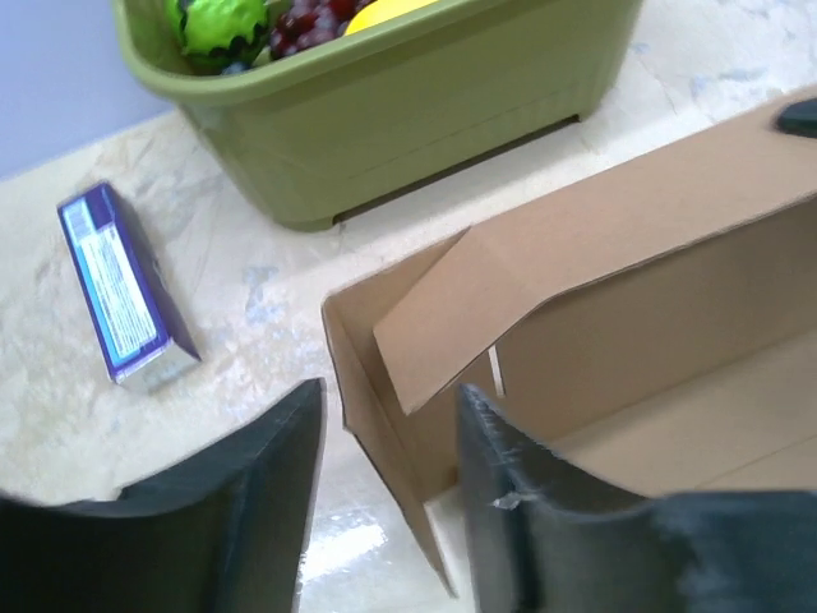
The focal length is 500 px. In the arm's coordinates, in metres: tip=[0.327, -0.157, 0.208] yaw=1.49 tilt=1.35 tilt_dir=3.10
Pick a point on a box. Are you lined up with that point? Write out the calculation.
Box: pixel (143, 335)
Spot straight below the gripper: (447, 494)
Error right in the picture ≈ -0.208 m
Error up in the picture ≈ 0.106 m
Picture right, in the arm's axes = (cos(yaw), sin(yaw)) = (cos(1.49), sin(1.49)) = (0.081, 0.997)
Picture up, in the arm's axes = (-sin(yaw), cos(yaw)) = (-0.997, 0.081)
Move = error right · picture right + error up · picture up = -0.208 · (0.081, 0.997) + 0.106 · (-0.997, 0.081) = (-0.123, -0.199) m
New position = tip + move = (0.327, -0.157) + (-0.123, -0.199) = (0.204, -0.356) m
Distance to move = √((-0.123)² + (-0.199)²) = 0.234 m
Lined up (within 0.02 m)? 0.234 ≥ 0.02, so no
